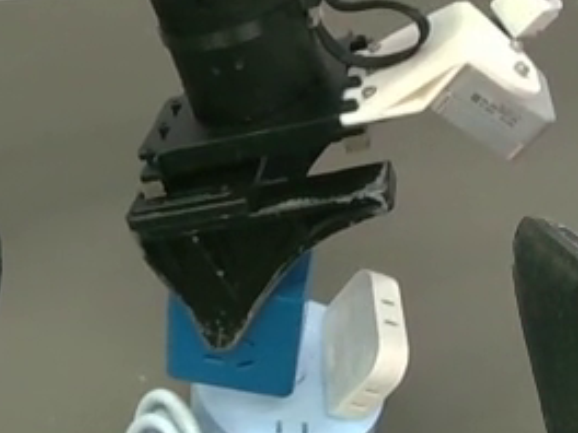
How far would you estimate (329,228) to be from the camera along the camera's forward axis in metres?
0.319

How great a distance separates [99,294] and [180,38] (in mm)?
248

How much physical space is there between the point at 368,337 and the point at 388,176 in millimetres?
134

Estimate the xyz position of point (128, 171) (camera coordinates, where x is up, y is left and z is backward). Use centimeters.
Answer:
(3.1, 11.1, -59.0)

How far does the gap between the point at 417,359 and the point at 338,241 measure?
0.097 metres

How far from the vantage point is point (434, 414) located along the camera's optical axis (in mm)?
486

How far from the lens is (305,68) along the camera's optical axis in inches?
12.20

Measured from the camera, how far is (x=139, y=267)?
1.747 ft

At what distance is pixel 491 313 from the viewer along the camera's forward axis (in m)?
0.542

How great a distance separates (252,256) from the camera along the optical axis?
33.5 cm

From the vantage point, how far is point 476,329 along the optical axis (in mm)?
532

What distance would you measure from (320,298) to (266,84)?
24.5 centimetres

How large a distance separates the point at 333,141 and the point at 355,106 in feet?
0.049

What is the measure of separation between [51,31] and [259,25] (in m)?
0.447

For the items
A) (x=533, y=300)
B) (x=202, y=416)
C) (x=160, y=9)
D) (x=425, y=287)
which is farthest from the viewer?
(x=425, y=287)

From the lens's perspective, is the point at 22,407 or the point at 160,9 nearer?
the point at 160,9

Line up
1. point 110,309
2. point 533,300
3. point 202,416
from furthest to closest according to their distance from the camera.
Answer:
point 110,309 → point 202,416 → point 533,300

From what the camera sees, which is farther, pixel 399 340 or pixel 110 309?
pixel 110 309

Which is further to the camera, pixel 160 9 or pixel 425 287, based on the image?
pixel 425 287

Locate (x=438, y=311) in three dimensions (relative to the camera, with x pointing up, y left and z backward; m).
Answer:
(-0.057, -0.092, -0.538)

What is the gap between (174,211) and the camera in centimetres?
31.9

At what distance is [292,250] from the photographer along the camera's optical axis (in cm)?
33.0

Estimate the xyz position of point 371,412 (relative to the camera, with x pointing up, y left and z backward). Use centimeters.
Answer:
(-9.6, -4.1, -43.9)
